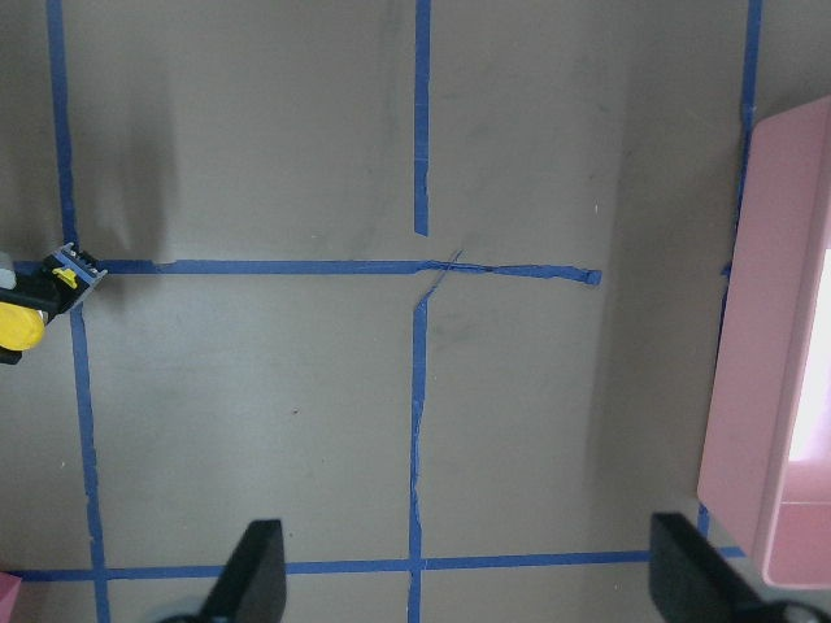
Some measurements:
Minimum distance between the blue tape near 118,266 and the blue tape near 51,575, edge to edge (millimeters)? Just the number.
229
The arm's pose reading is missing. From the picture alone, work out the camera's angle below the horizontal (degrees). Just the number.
79
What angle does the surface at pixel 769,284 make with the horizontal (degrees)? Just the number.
86
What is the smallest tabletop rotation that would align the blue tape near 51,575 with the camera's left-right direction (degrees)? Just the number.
0
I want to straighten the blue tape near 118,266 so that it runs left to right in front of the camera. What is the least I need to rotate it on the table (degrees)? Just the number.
2
